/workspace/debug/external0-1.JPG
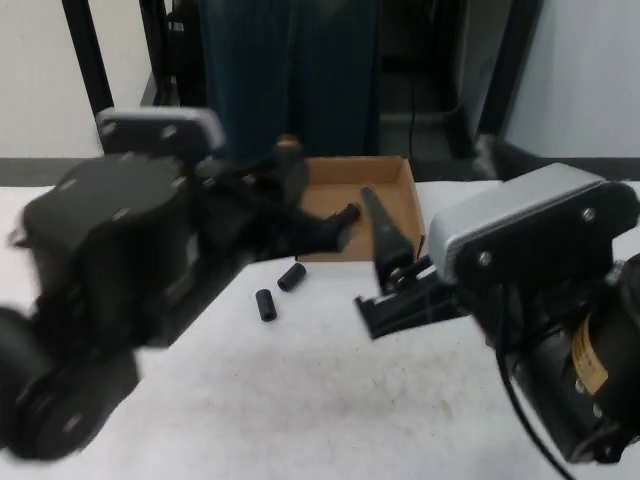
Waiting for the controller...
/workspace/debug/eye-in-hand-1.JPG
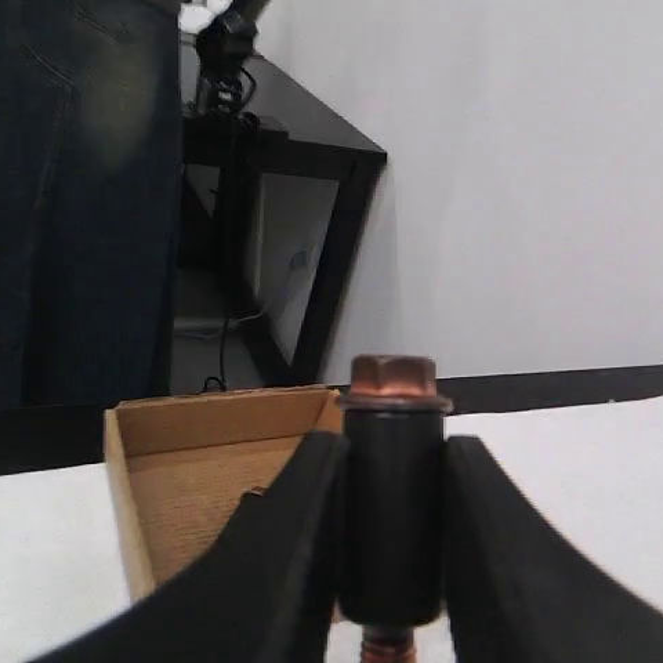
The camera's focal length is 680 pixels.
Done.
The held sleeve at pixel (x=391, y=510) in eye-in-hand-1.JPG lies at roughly 4 inches from the camera.
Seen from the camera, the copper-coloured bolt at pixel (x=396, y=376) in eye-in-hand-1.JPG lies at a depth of 4 inches.
